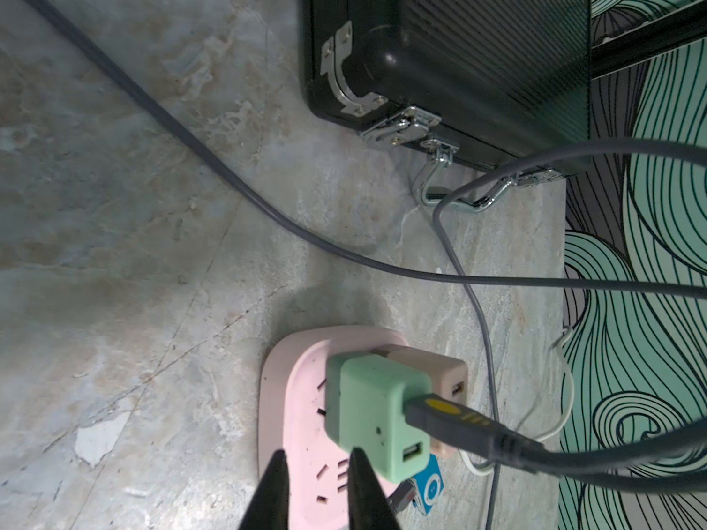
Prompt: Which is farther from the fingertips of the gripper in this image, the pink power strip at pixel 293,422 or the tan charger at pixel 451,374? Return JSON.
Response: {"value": "tan charger"}

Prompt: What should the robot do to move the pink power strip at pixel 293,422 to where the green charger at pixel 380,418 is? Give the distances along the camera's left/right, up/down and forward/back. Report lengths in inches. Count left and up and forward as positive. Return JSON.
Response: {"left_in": -1.5, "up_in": 0.4, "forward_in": -0.9}

